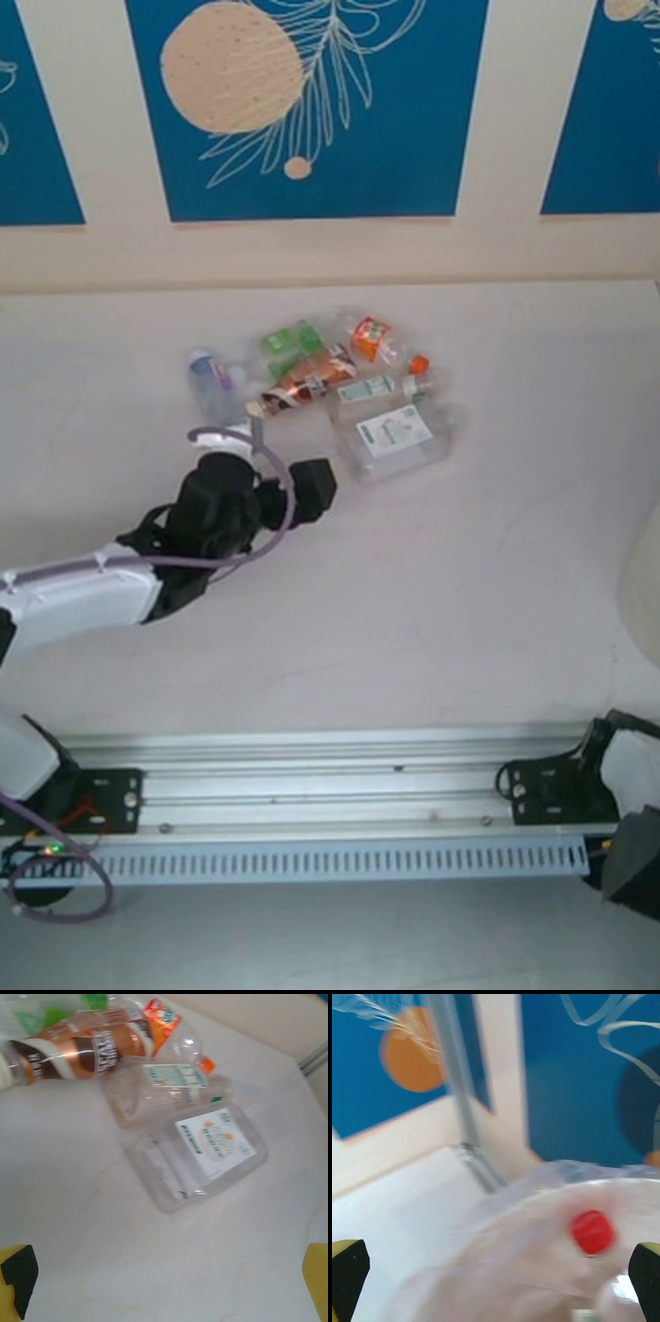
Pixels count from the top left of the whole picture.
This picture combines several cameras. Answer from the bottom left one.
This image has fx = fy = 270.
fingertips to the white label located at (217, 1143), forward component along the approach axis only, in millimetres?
Around 173 millimetres forward.
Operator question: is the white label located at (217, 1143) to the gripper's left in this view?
nope
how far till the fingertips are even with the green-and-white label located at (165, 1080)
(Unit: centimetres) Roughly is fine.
19 centimetres more.
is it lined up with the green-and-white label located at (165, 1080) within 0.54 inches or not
nope
